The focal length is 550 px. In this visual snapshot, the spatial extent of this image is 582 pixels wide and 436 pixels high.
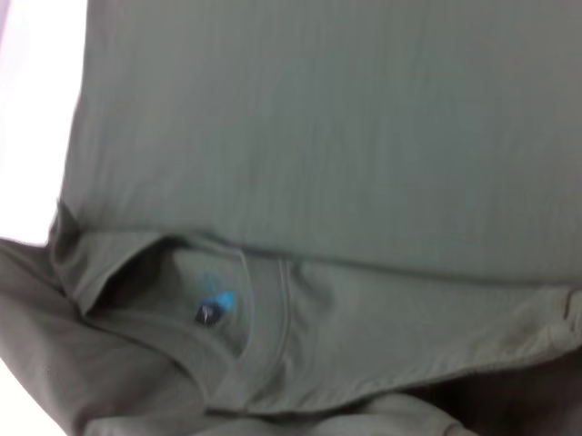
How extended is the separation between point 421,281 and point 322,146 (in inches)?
4.22

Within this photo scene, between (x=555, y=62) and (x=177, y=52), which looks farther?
(x=177, y=52)

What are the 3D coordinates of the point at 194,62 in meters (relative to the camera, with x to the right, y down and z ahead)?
(-0.084, -0.129, 0.454)

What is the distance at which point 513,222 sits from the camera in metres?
0.25

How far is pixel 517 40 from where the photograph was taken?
0.868 feet

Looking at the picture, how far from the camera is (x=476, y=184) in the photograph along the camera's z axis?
0.866 ft

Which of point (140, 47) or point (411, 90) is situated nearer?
point (411, 90)

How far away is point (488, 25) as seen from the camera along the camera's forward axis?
0.28 metres

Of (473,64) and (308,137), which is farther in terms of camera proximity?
(308,137)

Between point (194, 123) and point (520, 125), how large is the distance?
259mm

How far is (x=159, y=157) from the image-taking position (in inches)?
18.08

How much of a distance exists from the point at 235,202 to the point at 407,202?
0.14m

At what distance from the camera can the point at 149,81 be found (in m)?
0.50

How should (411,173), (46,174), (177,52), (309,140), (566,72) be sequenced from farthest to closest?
(46,174), (177,52), (309,140), (411,173), (566,72)

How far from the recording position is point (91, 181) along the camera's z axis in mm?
535

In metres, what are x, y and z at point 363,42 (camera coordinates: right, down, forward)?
(0.040, -0.106, 0.331)

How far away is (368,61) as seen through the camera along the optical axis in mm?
325

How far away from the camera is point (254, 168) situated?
1.237ft

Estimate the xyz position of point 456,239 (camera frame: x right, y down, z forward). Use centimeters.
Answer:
(7.7, 1.0, 26.5)

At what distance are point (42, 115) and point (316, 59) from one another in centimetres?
44.8

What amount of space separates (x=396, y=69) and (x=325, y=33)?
2.68 inches

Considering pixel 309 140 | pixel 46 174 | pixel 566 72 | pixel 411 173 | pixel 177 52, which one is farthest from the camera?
pixel 46 174
